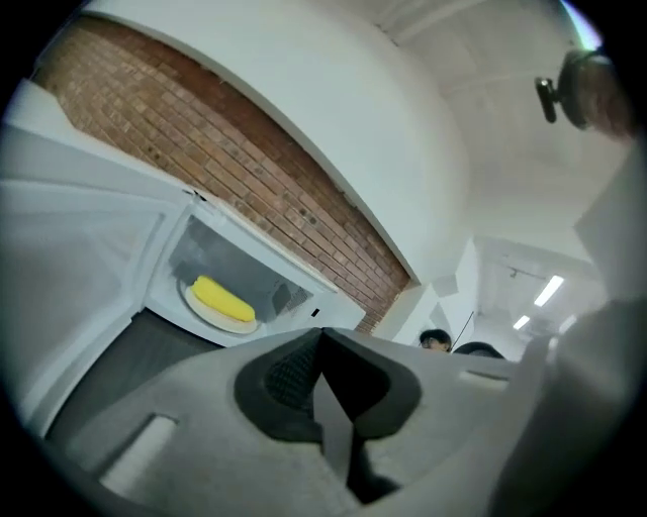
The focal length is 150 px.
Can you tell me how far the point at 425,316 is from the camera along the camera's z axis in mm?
1238

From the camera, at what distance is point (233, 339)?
0.863 feet

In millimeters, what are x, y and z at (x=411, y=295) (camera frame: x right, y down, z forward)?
(763, 342, 1196)

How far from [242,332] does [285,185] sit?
2.090ft

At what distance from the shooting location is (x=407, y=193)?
855 millimetres

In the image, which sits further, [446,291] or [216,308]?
[446,291]

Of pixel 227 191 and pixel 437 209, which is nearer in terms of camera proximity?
pixel 227 191

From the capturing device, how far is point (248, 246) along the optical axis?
0.791 feet

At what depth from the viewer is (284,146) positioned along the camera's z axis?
620mm

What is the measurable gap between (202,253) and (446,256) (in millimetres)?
1630

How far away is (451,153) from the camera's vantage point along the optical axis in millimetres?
1013

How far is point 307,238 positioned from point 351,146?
0.51m

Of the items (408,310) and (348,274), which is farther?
(408,310)

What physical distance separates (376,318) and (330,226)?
2.993ft

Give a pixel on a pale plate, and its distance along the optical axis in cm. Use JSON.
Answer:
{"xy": [217, 322], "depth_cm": 25.8}

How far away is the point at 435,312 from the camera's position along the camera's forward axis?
4.662 feet

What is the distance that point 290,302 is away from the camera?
1.237 ft

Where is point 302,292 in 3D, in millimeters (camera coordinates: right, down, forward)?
(-51, 88, 361)
